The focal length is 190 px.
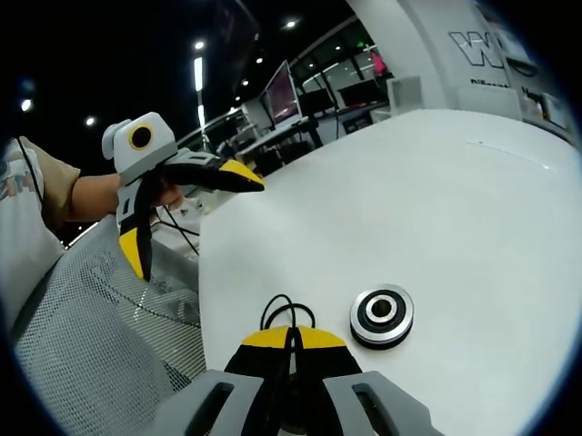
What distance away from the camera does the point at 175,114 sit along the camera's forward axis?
2.913 metres

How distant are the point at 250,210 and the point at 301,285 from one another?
0.828ft

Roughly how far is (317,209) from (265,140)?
0.430m

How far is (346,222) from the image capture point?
22.2 cm

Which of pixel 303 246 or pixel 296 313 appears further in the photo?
pixel 303 246

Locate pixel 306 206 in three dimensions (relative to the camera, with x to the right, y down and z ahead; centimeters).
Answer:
(2.1, -3.7, 29.6)

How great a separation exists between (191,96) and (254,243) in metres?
4.052

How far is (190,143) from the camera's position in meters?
3.895

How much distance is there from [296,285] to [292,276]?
0.014 meters

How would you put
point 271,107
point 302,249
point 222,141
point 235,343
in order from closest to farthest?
point 235,343 < point 302,249 < point 271,107 < point 222,141

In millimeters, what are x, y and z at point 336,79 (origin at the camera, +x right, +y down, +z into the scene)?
(837, -2927, 2796)

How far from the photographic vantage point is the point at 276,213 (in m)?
0.322

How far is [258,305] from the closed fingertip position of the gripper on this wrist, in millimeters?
62

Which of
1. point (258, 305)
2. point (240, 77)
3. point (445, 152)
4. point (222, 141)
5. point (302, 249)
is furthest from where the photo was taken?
point (222, 141)

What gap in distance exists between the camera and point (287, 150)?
2473 mm

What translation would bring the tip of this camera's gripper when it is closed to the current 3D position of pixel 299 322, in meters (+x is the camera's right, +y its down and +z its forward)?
(0.001, 0.012, 0.017)

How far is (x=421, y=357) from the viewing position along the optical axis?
79mm

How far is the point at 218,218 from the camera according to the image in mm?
440

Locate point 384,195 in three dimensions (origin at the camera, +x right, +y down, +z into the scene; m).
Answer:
(0.120, -0.046, 0.232)

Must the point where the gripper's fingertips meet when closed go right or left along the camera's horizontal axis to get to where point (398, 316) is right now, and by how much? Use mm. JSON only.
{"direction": "right", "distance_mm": 59}

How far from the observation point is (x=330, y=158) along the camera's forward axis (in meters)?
0.460

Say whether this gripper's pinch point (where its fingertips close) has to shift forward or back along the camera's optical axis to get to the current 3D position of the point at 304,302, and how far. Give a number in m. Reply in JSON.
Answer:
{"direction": "forward", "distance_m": 0.032}

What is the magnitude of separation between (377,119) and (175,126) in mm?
4167

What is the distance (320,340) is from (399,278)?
0.087 meters

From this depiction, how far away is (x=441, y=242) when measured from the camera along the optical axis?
0.451 feet

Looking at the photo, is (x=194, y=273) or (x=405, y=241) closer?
(x=405, y=241)

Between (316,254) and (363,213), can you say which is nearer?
(316,254)
